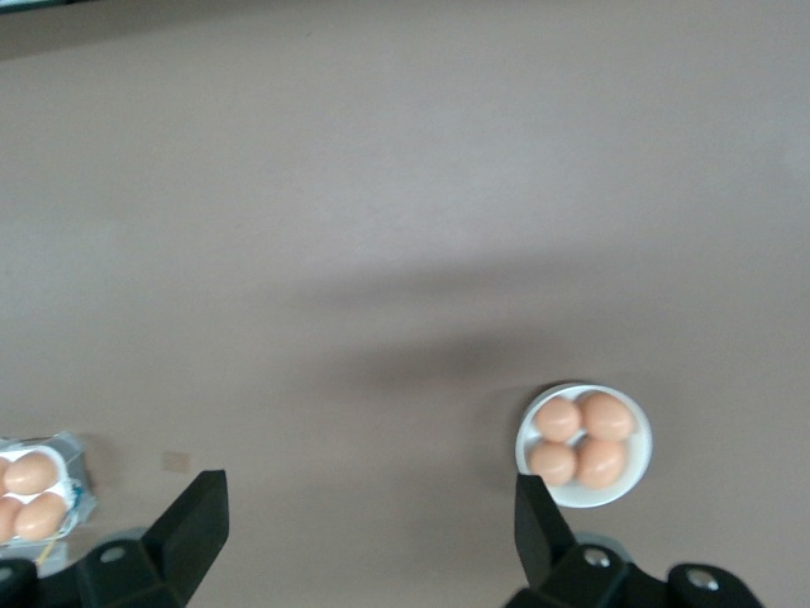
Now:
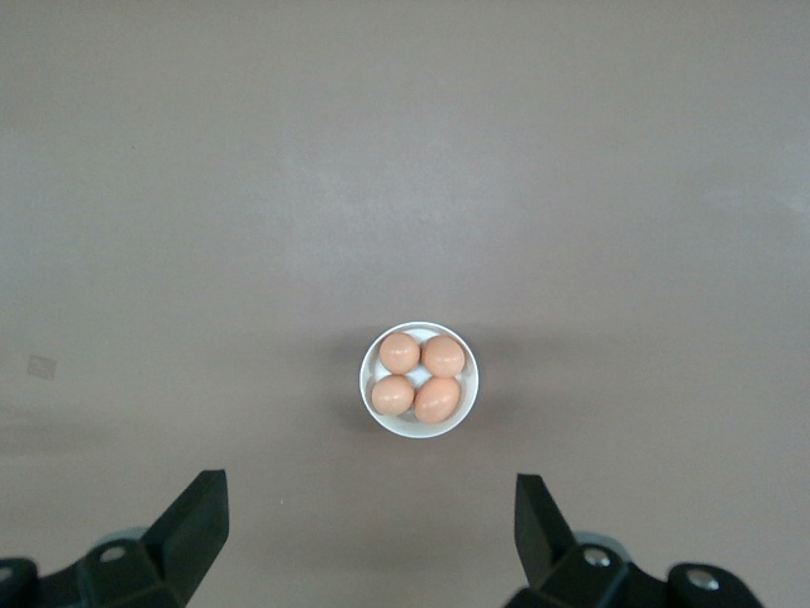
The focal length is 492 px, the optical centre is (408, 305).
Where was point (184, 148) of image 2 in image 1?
[294, 220]
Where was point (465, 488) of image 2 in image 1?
[630, 545]
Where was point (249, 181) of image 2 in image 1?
[369, 247]
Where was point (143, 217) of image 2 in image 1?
[260, 298]
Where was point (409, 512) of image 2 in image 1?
hidden
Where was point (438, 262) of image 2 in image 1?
[584, 312]
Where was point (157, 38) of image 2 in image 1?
[252, 104]
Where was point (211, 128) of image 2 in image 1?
[321, 194]
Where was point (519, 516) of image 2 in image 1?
on the gripper
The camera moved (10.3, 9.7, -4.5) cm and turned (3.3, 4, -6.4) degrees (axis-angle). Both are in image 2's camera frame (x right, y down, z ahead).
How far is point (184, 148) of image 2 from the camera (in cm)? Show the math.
In image 1: (294, 220)
Lens distortion: small
Without the rotation = (294, 220) rotated by (-3.3, -4, 6.4) degrees = (267, 233)
Disparity in y = 233 - 148 = 85 px
Pixels from centre = 233 - 305 = -72 px
Depth = (focal length * move down - pixels from centre * move ahead) / disparity = (492 * 9.7 - (-72) * (-4.5)) / 85 = (4772.4 - 324) / 85 = 4448.4 / 85 = 52.3 cm
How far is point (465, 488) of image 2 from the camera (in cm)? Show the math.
In image 1: (630, 545)
Lens distortion: small
Without the rotation = (630, 545) rotated by (-3.3, -4, 6.4) degrees = (567, 596)
Disparity in y = 596 - 488 = 108 px
Pixels from centre = 596 - 305 = 291 px
Depth = (focal length * move down - pixels from centre * move ahead) / disparity = (492 * 9.7 - 291 * (-4.5)) / 108 = (4772.4 - (-1309.5)) / 108 = 6081.9 / 108 = 56.3 cm
